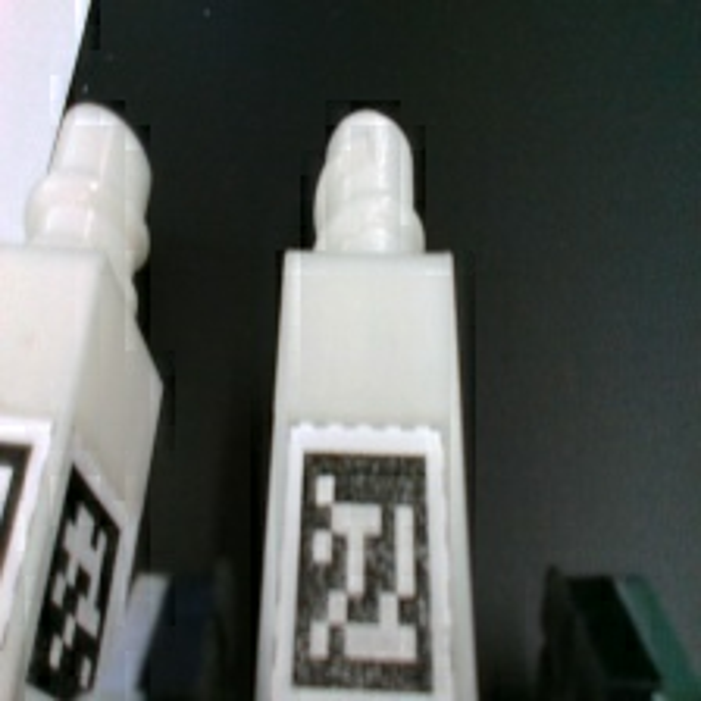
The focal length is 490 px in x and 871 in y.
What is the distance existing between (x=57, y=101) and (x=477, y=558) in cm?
13.6

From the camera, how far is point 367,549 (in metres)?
0.074

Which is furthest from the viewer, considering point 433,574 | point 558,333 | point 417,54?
point 417,54

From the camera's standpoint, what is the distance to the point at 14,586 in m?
0.074

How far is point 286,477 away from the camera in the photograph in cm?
7.8

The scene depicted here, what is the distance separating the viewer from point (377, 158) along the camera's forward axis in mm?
114

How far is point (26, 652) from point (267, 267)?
7.0 cm

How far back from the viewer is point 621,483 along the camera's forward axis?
0.357ft

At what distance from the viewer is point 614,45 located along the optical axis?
148 mm

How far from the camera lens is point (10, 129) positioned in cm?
14.2

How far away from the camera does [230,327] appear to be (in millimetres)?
122

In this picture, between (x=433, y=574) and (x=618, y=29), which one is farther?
(x=618, y=29)

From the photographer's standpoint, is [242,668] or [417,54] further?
[417,54]

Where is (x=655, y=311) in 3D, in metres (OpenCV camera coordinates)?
(0.073, -0.005, 0.121)

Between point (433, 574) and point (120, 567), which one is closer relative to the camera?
point (433, 574)

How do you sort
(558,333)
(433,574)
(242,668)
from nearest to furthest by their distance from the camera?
(433,574) < (242,668) < (558,333)

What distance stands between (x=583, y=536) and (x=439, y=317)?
0.152 ft

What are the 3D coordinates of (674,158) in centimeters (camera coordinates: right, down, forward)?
(8.7, -2.9, 13.5)

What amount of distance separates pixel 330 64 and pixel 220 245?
0.047 m

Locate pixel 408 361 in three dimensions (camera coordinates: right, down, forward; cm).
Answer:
(0.9, 0.2, 8.4)

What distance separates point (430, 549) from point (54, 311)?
0.226 ft

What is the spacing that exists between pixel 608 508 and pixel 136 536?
10.2cm

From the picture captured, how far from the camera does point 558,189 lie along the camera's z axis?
0.133 m
